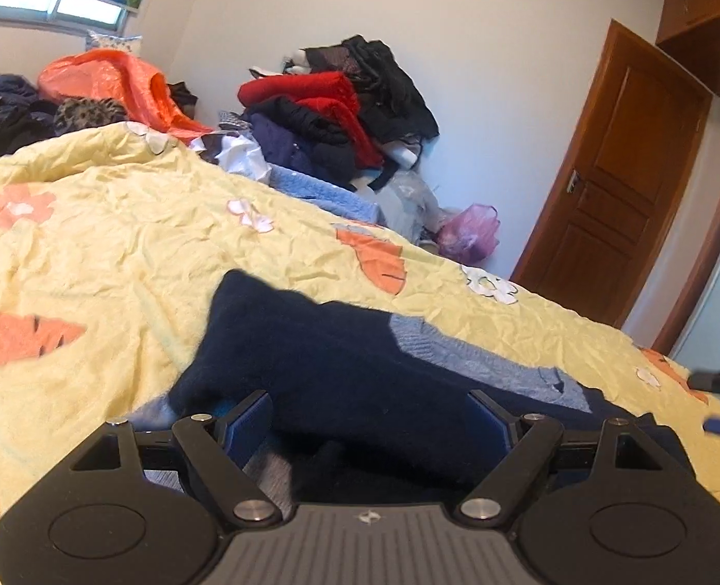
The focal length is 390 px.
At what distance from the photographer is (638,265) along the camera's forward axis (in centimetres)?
212.8

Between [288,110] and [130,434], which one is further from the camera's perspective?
[288,110]

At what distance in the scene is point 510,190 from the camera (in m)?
2.174

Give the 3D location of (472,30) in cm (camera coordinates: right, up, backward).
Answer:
(66.4, 159.4, -188.5)

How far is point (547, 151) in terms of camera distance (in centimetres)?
205.8

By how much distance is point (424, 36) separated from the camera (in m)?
1.947

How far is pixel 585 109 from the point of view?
1911 mm

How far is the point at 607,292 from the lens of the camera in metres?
2.232

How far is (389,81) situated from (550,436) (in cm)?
190.6

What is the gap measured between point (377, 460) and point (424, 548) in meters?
0.119

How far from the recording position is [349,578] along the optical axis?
1.71 inches

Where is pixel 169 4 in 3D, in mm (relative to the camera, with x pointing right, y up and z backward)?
(-1280, 1941, -1824)

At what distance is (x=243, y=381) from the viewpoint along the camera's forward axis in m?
0.178

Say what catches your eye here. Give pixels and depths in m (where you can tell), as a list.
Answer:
- wooden door (617, 198): 2.028 m
- navy sweater (353, 368)
- yellow bedspread (117, 248): 0.276 m

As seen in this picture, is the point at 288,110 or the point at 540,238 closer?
the point at 288,110

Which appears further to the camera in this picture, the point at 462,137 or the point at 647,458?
the point at 462,137

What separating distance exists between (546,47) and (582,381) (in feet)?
7.711

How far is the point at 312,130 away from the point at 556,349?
1315 millimetres
